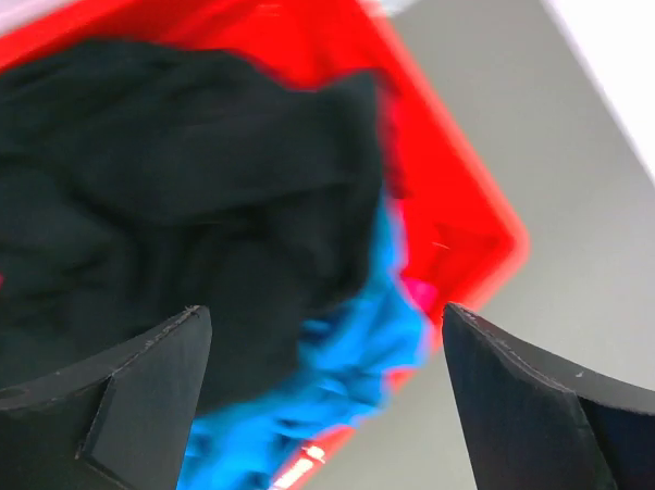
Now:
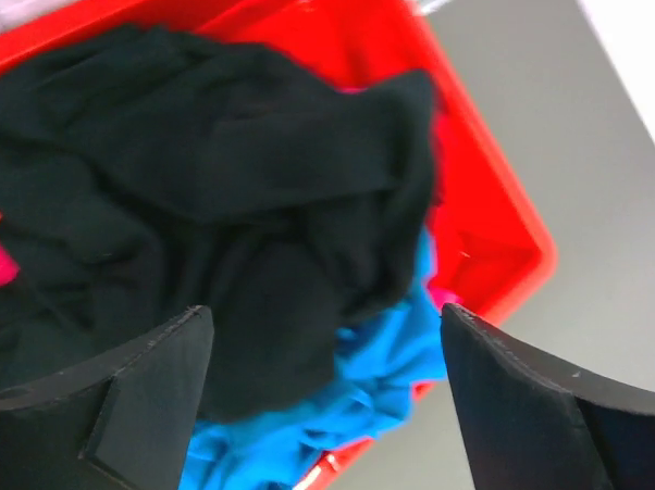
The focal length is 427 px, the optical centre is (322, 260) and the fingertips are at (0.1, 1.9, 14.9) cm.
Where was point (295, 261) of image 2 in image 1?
[257, 257]
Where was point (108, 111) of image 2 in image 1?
[76, 122]
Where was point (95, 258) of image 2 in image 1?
[72, 264]
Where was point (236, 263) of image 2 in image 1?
[201, 262]
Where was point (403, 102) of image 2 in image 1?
[351, 101]
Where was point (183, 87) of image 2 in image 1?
[147, 96]
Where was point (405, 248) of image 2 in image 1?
[361, 239]
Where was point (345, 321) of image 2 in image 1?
[312, 312]
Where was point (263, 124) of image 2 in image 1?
[221, 128]
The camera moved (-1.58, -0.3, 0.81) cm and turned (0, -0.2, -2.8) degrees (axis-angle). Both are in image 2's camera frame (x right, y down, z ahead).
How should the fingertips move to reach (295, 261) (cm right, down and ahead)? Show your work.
Same point in image 1: (257, 257)
Lens distortion: small
With the camera's turn undone = (257, 257) rotated by (0, 0.2, 2.8) degrees = (259, 254)
Parallax in x = 259 - 295 = -36 px
Pixels from centre = 259 - 322 = -63 px
Depth = (focal length * move right - pixels from centre * move ahead) / parallax = (427 * (-1.58) - (-63) * 0.81) / (-36) = (-674.66 - (-51.03)) / (-36) = -623.63 / (-36) = 17.3 cm
Right of the camera = (x - centre x) * depth / focal length = (295 - 322) * 17.3 / 427 = -1.1 cm
Down from the camera = (y - centre y) * depth / focal length = (261 - 260) * 17.3 / 427 = 0.0 cm
From the fingertips = (right, down, depth) - fingertips = (-1.1, 0.0, 17.3) - (0.1, 1.9, 14.9) = (-1.2, -1.9, 2.4) cm
Between the fingers? no
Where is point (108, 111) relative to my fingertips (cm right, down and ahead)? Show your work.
Same point in image 1: (76, 122)
Lens distortion: small
With the camera's turn undone = (76, 122) rotated by (0, 0.2, 2.8) degrees = (85, 110)
Parallax in x = 85 - 108 = -23 px
Pixels from centre = 85 - 322 = -237 px
Depth = (focal length * move right - pixels from centre * move ahead) / parallax = (427 * (-1.58) - (-237) * 0.81) / (-23) = (-674.66 - (-191.97)) / (-23) = -482.69 / (-23) = 21.0 cm
Right of the camera ~ -10.7 cm
Down from the camera ~ -7.4 cm
From the fingertips = (right, down, depth) - fingertips = (-10.7, -7.4, 21.0) - (0.1, 1.9, 14.9) = (-10.8, -9.3, 6.1) cm
Between the fingers? no
